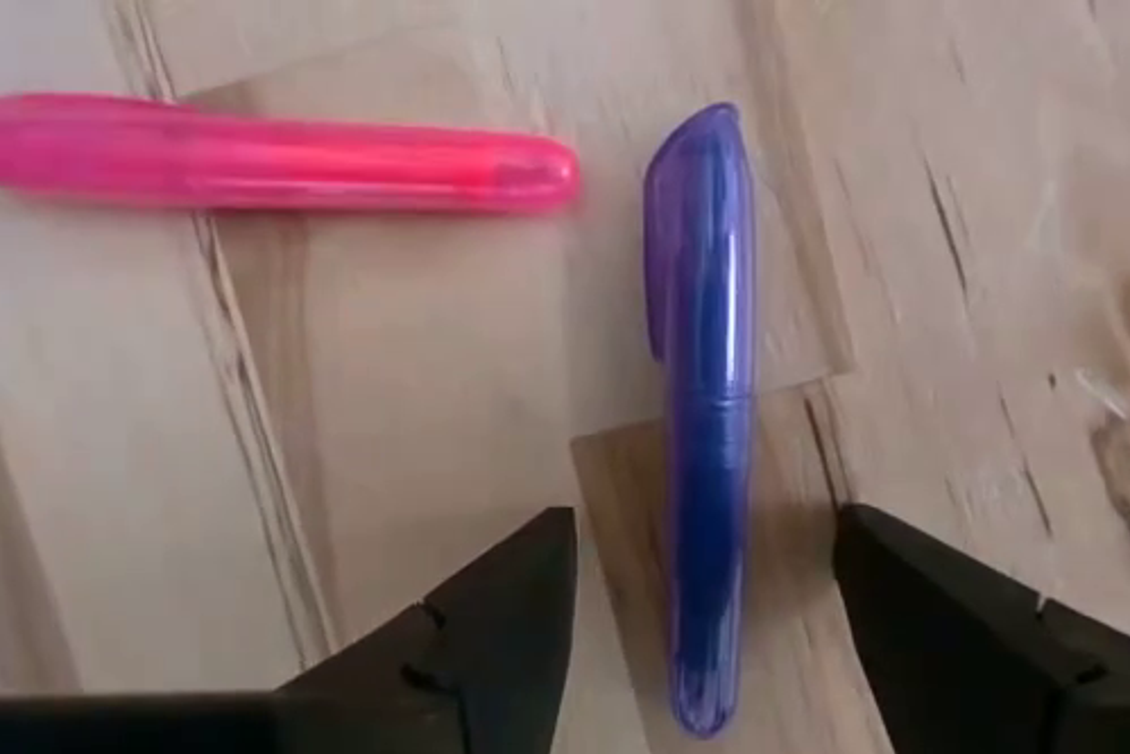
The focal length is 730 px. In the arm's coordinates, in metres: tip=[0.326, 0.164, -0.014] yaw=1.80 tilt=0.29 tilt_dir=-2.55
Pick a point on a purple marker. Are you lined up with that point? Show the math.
Purple marker: pixel (700, 408)
Spot straight below the gripper: (719, 532)
Error right in the image ~ -0.003 m
Error up in the image ~ 0.020 m
Image right, in the arm's axes = (cos(yaw), sin(yaw)) = (cos(1.80), sin(1.80)) = (-0.227, 0.974)
Image up, in the arm's axes = (-sin(yaw), cos(yaw)) = (-0.974, -0.227)
Move = error right * image right + error up * image up = -0.003 * (-0.227, 0.974) + 0.020 * (-0.974, -0.227) = (-0.019, -0.007) m
Goal = tip + move = (0.326, 0.164) + (-0.019, -0.007) = (0.307, 0.157) m
Length of the move = sqrt((-0.019)**2 + (-0.007)**2) = 0.02025 m
Lined up (within 0.02 m)? 0.02025 >= 0.02, so no
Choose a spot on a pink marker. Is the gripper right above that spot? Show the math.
Pink marker: pixel (250, 155)
Spot straight below the gripper: (719, 532)
Error right in the image ~ -0.061 m
Error up in the image ~ 0.052 m
Image right, in the arm's axes = (cos(yaw), sin(yaw)) = (cos(1.80), sin(1.80)) = (-0.227, 0.974)
Image up, in the arm's axes = (-sin(yaw), cos(yaw)) = (-0.974, -0.227)
Move = error right * image right + error up * image up = -0.061 * (-0.227, 0.974) + 0.052 * (-0.974, -0.227) = (-0.037, -0.071) m
Goal = tip + move = (0.326, 0.164) + (-0.037, -0.071) = (0.289, 0.093) m
Length of the move = sqrt((-0.037)**2 + (-0.071)**2) = 0.080 m
Lined up (within 0.02 m)? 0.080 >= 0.02, so no
